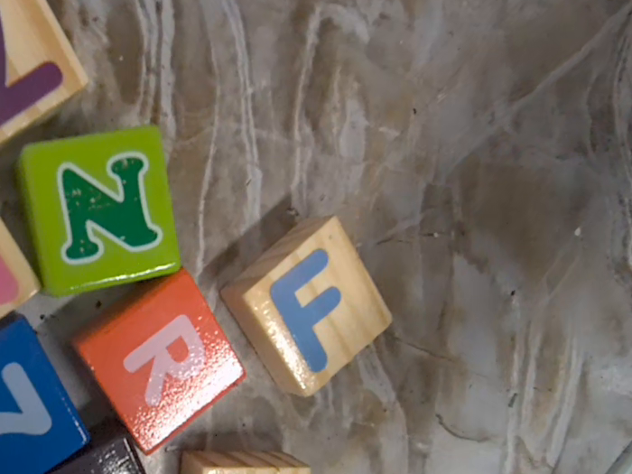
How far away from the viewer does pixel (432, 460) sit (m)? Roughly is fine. Roughly 0.19 m from the viewpoint.
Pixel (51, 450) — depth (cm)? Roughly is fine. It's roughly 12 cm from the lens.
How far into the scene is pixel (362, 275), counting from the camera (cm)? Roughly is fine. Pixel (362, 275) sits about 16 cm away.
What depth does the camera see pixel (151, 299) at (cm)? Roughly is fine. Roughly 13 cm from the viewpoint.
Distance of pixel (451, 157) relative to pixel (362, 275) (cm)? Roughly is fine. ~5 cm
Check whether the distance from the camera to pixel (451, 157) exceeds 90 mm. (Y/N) Y
